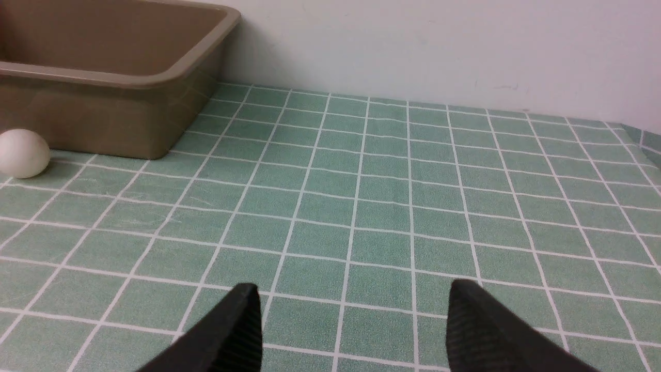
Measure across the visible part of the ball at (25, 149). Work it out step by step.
True size ≈ 4.0 cm
Opposite edges: (25, 129), (25, 177)
Size in pixels = 177 - 129 = 48 px
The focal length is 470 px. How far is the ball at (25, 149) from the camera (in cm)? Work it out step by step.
Depth = focal length · true size / size in pixels = 470 · 4.0 / 48 = 39.2 cm
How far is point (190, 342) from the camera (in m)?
0.087
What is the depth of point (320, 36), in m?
0.541
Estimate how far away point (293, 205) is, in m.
0.388
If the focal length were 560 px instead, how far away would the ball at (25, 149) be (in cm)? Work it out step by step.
Depth = focal length · true size / size in pixels = 560 · 4.0 / 48 = 46.7 cm
